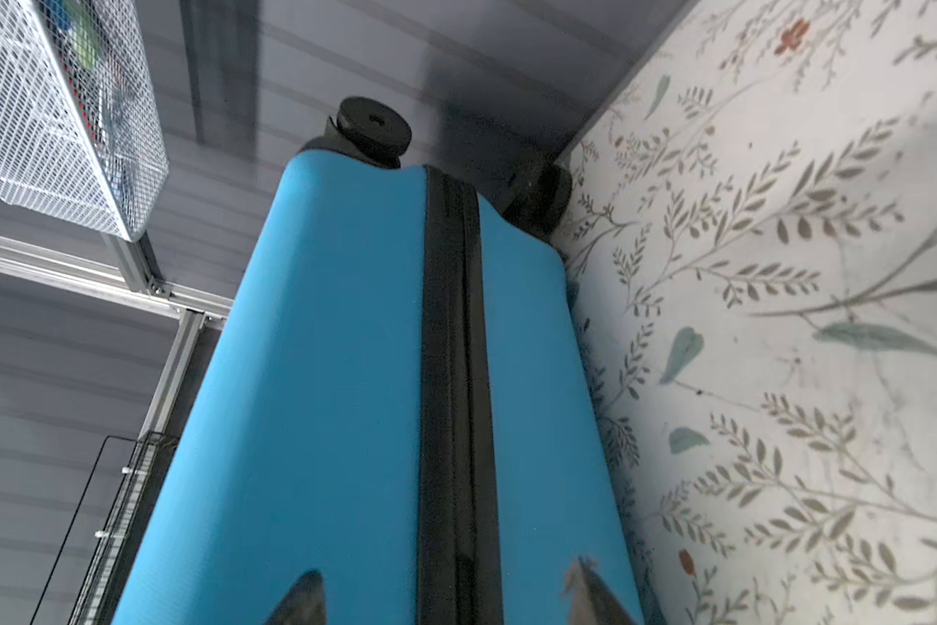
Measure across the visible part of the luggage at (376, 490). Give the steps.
True size ≈ 19.5 cm
Endpoints: (189, 418), (634, 591)
Size in pixels = √((634 − 189)² + (591 − 418)²) = 477 px
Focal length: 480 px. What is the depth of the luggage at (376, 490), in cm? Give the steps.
Depth = focal length × true size / size in pixels = 480 × 19.5 / 477 = 19.6 cm
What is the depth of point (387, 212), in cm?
26.8
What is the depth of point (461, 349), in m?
0.232
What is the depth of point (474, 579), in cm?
16.9
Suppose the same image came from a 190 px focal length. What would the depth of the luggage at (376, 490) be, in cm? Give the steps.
Depth = focal length × true size / size in pixels = 190 × 19.5 / 477 = 7.8 cm
